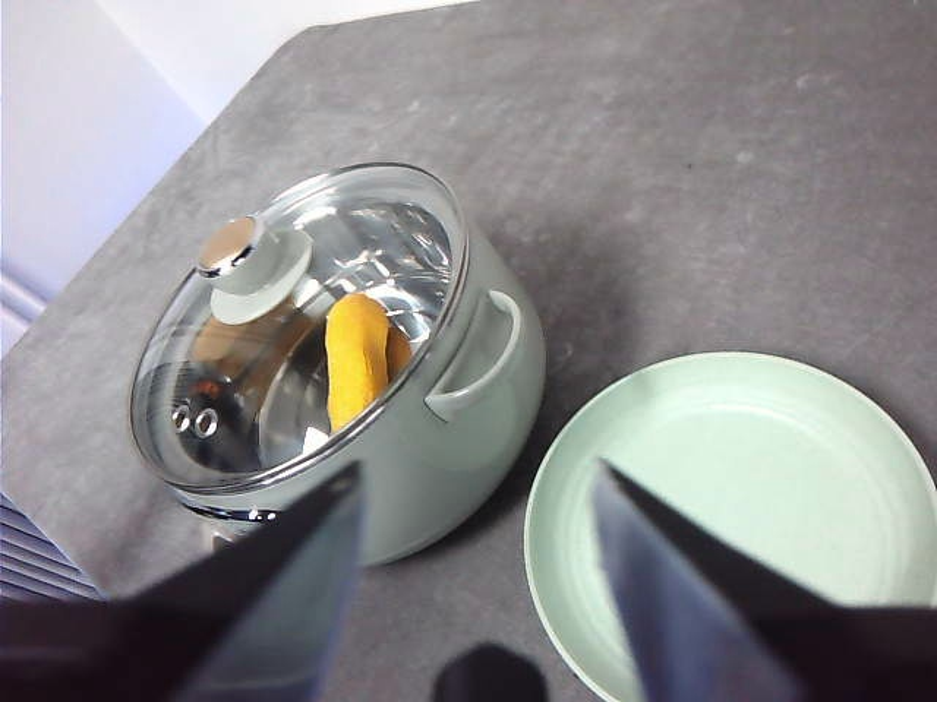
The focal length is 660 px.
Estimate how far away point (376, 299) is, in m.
0.515
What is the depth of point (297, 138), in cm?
86.6
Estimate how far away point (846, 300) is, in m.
0.394
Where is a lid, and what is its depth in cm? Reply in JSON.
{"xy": [229, 398], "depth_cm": 47.7}
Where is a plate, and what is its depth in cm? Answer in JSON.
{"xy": [759, 445], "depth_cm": 36.3}
